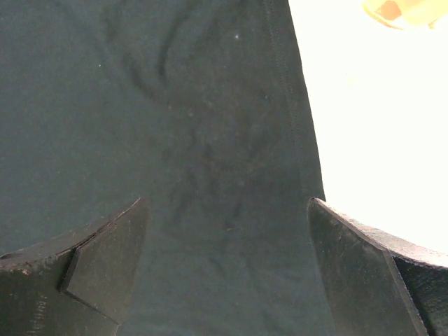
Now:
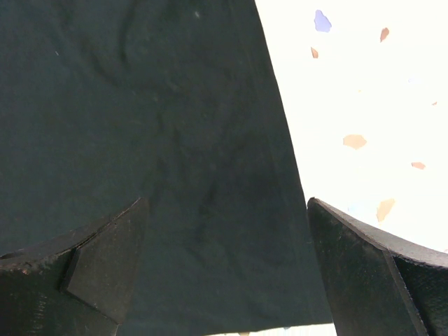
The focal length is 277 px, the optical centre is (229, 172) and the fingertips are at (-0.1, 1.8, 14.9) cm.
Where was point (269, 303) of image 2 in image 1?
[285, 318]
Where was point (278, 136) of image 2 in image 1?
[307, 157]
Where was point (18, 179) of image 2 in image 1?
[53, 181]
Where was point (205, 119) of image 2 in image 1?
[237, 136]
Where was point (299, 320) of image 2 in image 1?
out of view
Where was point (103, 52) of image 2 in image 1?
[143, 66]
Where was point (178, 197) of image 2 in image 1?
[205, 209]
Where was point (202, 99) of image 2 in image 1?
[236, 117]
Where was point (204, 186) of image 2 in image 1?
[231, 200]
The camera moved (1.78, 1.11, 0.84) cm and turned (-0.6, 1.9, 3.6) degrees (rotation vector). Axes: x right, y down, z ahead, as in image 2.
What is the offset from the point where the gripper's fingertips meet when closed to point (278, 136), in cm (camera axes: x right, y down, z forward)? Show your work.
Match in image 1: (307, 157)
Lens distortion: small
Without the rotation = (307, 157) rotated by (0.6, -1.9, -3.6) degrees = (296, 150)
Disparity in x = 296 - 278 = 18 px
Pixels from centre = 296 - 229 = 67 px
Depth = (focal length * move right - pixels from centre * move ahead) / disparity = (277 * 1.78 - 67 * 0.84) / 18 = (493.06 - 56.28) / 18 = 436.78 / 18 = 24.3 cm
Right of the camera = (x - centre x) * depth / focal length = (278 - 229) * 24.3 / 277 = 4.3 cm
Down from the camera = (y - centre y) * depth / focal length = (136 - 172) * 24.3 / 277 = -3.2 cm
Offset = (right, down, depth) - fingertips = (4.3, -3.2, 24.3) - (-0.1, 1.8, 14.9) = (4.4, -5.0, 9.4) cm
Would the fingertips close on that exact spot? no
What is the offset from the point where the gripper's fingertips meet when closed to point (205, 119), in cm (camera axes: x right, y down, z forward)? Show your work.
Match in image 1: (237, 136)
Lens distortion: small
Without the rotation = (237, 136) rotated by (0.6, -1.9, -3.6) degrees = (225, 133)
Disparity in x = 225 - 205 = 20 px
Pixels from centre = 225 - 229 = -4 px
Depth = (focal length * move right - pixels from centre * move ahead) / disparity = (277 * 1.78 - (-4) * 0.84) / 20 = (493.06 - (-3.36)) / 20 = 496.42 / 20 = 24.8 cm
Right of the camera = (x - centre x) * depth / focal length = (205 - 229) * 24.8 / 277 = -2.1 cm
Down from the camera = (y - centre y) * depth / focal length = (119 - 172) * 24.8 / 277 = -4.7 cm
Offset = (right, down, depth) - fingertips = (-2.1, -4.7, 24.8) - (-0.1, 1.8, 14.9) = (-2.0, -6.5, 9.9) cm
Would the fingertips close on that exact spot? no
